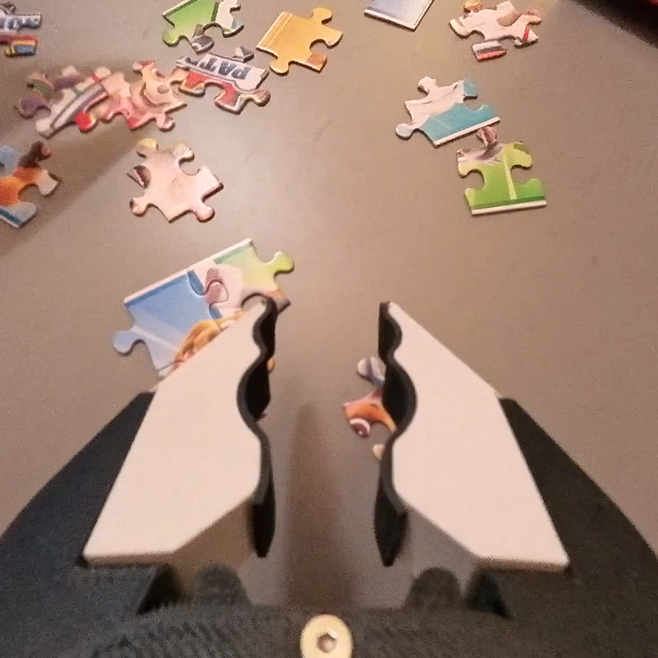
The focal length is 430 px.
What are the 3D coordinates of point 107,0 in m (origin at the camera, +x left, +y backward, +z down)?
(0.131, -0.267, -0.195)

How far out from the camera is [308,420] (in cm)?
17.6

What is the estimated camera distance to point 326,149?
0.225 m

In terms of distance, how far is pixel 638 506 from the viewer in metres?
0.162

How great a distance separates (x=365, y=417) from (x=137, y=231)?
0.455 feet

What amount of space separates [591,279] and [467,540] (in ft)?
0.567

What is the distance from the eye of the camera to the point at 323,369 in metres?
0.184

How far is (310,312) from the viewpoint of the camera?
0.635 ft

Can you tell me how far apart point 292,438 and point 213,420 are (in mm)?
92

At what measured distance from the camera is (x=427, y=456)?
0.254ft

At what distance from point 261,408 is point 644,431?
6.21 inches

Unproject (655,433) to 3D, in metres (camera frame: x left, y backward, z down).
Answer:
(-0.130, -0.171, 0.042)

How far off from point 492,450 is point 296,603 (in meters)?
0.114

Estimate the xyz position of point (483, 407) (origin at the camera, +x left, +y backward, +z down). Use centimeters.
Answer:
(-3.2, -8.9, 1.6)

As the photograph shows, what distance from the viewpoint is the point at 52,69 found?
0.247m

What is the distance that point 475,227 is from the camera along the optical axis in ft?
0.679

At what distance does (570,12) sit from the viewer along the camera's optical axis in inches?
10.07
